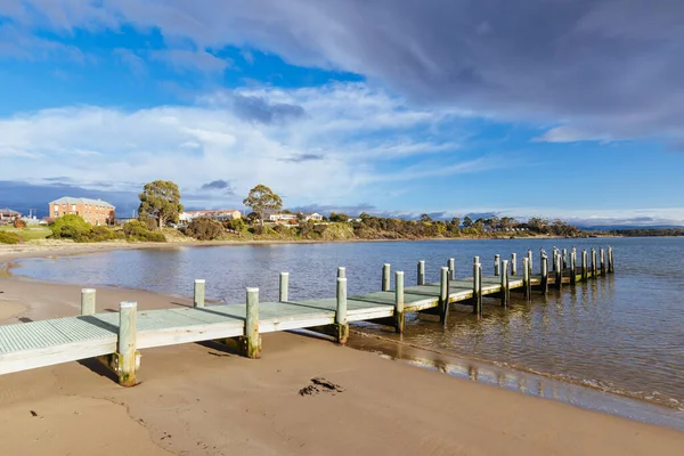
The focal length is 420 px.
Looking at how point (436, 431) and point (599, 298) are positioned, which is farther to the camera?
point (599, 298)

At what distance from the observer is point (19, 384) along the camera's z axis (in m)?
7.02

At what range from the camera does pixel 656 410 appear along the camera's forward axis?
736cm

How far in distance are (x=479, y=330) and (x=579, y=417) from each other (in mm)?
7071

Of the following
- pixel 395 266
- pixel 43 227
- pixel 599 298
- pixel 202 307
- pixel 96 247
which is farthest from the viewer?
pixel 43 227

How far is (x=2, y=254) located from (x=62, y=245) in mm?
13511

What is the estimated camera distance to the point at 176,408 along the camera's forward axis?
6.38 meters

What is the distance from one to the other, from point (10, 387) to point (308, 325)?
5.76 m

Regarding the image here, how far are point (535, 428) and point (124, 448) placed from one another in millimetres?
5613

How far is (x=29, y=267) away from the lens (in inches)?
1183

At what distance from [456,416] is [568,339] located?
26.3ft

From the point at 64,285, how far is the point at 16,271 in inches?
383

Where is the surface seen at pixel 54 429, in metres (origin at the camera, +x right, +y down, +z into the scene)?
(-3.74, 2.61, 5.48)

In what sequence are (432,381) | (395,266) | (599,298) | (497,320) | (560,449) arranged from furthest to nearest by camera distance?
(395,266) > (599,298) > (497,320) > (432,381) > (560,449)

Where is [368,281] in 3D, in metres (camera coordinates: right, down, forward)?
(1.66, 3.28, 26.12)

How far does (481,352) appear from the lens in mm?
10969

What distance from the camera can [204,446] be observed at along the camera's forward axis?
5.27 metres

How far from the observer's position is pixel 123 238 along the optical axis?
66938 mm

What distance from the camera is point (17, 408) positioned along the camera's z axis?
607 centimetres

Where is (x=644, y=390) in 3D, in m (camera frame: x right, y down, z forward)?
(6.03, 3.24, 8.41)

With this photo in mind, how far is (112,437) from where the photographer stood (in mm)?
5344

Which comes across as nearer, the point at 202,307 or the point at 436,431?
the point at 436,431

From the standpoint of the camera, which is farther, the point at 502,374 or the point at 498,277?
the point at 498,277
